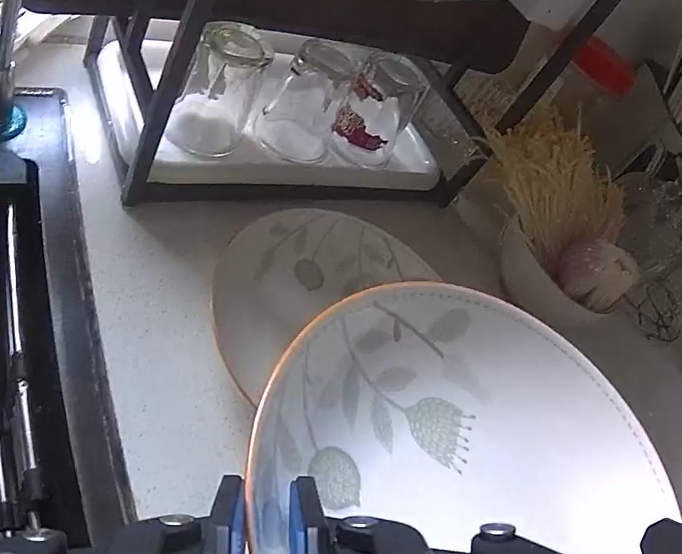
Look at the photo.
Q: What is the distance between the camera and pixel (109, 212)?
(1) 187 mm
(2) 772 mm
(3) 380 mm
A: (3) 380 mm
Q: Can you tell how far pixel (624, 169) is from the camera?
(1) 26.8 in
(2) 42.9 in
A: (1) 26.8 in
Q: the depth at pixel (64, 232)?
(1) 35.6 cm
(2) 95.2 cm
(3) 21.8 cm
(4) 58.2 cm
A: (1) 35.6 cm
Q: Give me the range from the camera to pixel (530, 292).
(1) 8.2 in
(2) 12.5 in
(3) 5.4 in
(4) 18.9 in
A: (4) 18.9 in
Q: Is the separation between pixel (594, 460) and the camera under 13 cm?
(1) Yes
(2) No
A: (2) No
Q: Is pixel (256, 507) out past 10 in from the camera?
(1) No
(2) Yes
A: (1) No
